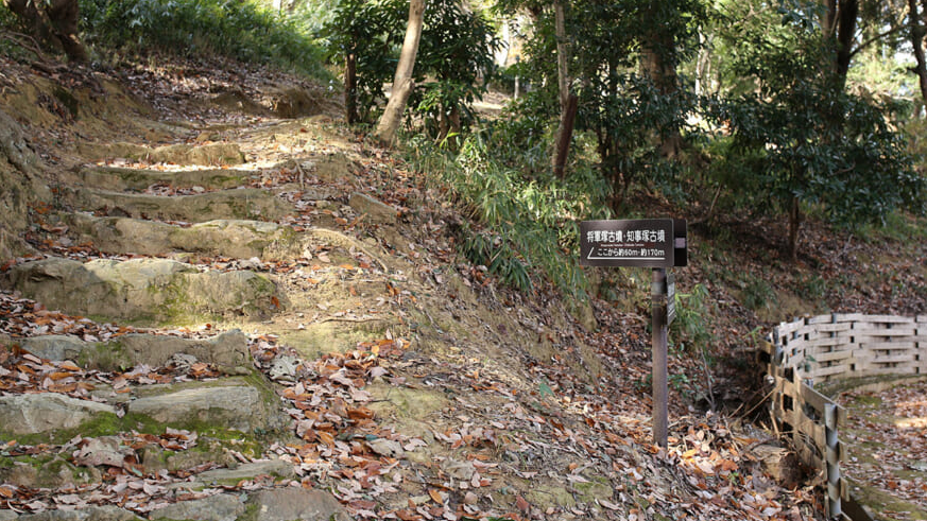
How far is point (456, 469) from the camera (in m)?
4.277
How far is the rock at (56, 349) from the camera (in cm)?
421.5
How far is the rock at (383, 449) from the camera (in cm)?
417.6
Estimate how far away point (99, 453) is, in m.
3.391
